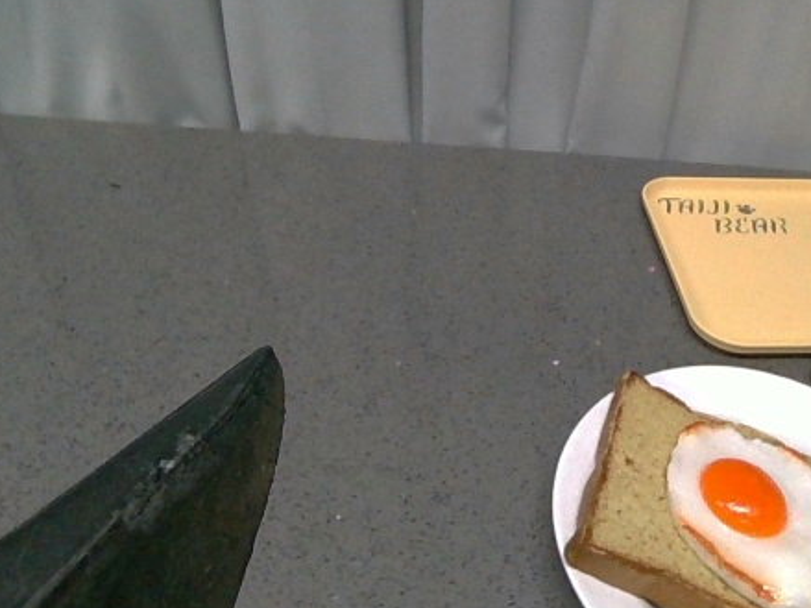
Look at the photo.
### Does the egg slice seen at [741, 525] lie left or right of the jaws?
right

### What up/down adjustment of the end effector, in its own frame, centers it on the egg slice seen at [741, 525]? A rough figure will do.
21 cm down

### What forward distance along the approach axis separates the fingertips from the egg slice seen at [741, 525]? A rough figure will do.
about 15 cm

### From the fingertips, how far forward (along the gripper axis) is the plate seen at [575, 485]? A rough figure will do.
about 18 cm

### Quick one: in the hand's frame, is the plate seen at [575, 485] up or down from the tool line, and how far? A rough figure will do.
23 cm down

